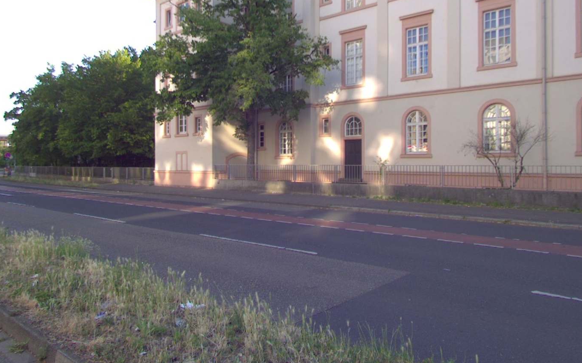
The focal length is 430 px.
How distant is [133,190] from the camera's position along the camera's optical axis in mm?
25789

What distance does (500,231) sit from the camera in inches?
416

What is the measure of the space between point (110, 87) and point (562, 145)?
1206 inches

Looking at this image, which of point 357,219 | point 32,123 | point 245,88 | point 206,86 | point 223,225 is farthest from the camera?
point 32,123

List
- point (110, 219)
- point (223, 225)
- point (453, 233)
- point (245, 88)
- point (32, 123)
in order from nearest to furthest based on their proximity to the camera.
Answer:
1. point (453, 233)
2. point (223, 225)
3. point (110, 219)
4. point (245, 88)
5. point (32, 123)

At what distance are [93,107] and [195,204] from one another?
19.9 m

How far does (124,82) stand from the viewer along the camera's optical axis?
33039 millimetres

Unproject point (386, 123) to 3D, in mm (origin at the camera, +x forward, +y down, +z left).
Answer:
(22254, -2940, -4850)

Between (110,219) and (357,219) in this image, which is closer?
(110,219)

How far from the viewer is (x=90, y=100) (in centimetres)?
3348

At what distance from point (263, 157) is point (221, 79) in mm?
6455

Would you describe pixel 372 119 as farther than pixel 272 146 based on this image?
No

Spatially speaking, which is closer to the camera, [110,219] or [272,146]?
[110,219]

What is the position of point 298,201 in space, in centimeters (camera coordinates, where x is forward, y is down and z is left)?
(1793, 79, -30)

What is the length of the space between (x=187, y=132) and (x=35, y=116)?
738 inches

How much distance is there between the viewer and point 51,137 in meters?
36.6

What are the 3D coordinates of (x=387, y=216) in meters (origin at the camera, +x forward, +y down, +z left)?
(13.68, 1.04, -2.99)

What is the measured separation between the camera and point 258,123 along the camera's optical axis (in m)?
27.1

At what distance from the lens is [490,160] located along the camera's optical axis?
1929 cm

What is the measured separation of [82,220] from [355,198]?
11.1 metres

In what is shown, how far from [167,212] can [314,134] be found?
1303 centimetres

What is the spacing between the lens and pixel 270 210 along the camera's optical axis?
15.3 metres

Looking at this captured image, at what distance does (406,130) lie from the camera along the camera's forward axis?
2168 cm
